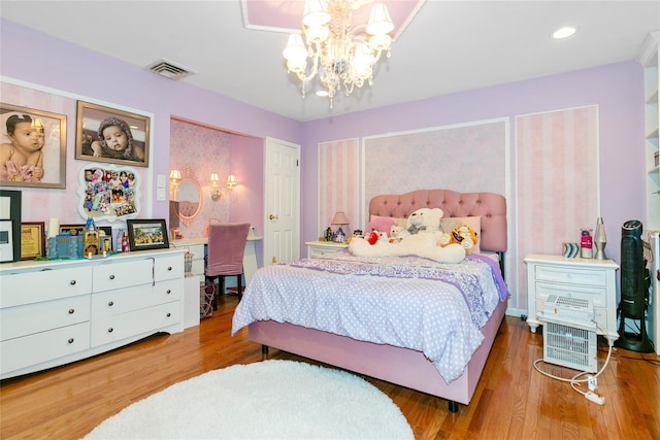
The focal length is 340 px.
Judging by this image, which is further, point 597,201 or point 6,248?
point 597,201

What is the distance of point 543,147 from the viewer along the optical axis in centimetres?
349

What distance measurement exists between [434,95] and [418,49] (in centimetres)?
123

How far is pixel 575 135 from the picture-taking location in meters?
3.33

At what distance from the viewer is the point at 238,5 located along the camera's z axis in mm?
2326

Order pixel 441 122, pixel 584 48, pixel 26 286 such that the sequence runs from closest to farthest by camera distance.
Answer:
pixel 26 286 → pixel 584 48 → pixel 441 122

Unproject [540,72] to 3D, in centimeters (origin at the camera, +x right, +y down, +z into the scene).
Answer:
(212, -148, 339)

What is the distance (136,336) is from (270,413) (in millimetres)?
1706

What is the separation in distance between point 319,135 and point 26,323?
12.9 ft

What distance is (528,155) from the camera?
11.7 feet

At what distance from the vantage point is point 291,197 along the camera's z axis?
509 cm

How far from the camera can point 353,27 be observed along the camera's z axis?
2.47 metres

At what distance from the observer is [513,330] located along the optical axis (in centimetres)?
322

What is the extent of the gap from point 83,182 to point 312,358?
2.46 metres

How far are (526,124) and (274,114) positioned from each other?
3.15 m

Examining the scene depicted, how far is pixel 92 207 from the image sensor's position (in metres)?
2.97

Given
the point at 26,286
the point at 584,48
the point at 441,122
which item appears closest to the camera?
the point at 26,286

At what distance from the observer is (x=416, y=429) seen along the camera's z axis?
1.74m

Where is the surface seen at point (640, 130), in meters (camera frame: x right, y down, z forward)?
(2.81, -0.81, 3.05)

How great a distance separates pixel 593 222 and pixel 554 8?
78.8 inches

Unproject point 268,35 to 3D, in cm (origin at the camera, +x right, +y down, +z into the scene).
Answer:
(-49, -148, 271)
